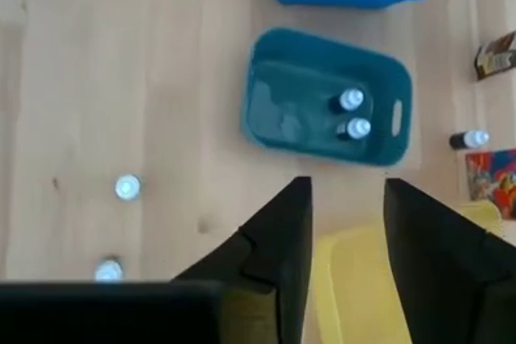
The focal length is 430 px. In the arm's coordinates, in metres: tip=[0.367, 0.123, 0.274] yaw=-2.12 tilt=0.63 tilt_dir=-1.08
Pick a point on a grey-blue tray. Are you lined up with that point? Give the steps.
Grey-blue tray: pixel (327, 102)
Spot straight below the gripper: (214, 198)
Gap right in the image: about 0.107 m
Gap up in the image: about 0.095 m
Image right, in the arm's axes = (cos(yaw), sin(yaw)) = (cos(-2.12), sin(-2.12)) = (-0.522, -0.853)
Image up, in the arm's axes = (-sin(yaw), cos(yaw)) = (0.853, -0.522)
Move = gap right * image right + gap up * image up = 0.107 * (-0.522, -0.853) + 0.095 * (0.853, -0.522) = (0.025, -0.141) m
Target = tip + move = (0.367, 0.123) + (0.025, -0.141) = (0.392, -0.018) m
Length of the move = sqrt(0.025^2 + (-0.141)^2) = 0.143 m
Lined up (within 0.02 m)? 0.143 >= 0.02, so no
